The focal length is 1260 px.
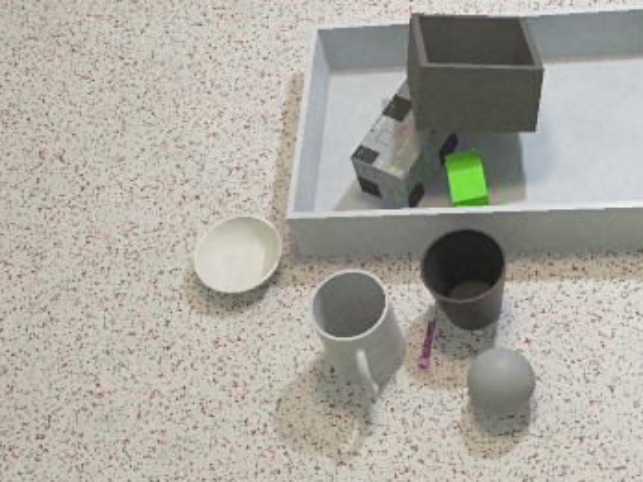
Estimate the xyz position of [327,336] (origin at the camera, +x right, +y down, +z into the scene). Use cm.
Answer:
(0.5, 9.1, 121.3)

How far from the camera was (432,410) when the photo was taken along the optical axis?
4.118 ft

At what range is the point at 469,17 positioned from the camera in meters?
1.37

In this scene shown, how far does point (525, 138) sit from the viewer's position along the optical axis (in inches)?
55.25

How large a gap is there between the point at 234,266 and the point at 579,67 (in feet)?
1.47

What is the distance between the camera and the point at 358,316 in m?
1.32

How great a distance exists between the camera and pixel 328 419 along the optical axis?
4.186 feet

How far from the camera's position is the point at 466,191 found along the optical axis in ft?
4.33

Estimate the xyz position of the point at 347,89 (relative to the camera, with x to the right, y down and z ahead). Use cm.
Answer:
(3.1, -17.5, 149.6)

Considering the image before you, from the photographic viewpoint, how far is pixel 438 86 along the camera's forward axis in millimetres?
1277

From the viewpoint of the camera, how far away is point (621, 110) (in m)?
1.39

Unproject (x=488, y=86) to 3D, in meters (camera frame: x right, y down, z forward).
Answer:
(0.167, -0.154, 1.278)

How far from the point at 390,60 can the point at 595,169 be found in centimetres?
28.3

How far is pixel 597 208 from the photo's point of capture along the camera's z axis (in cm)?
125.0
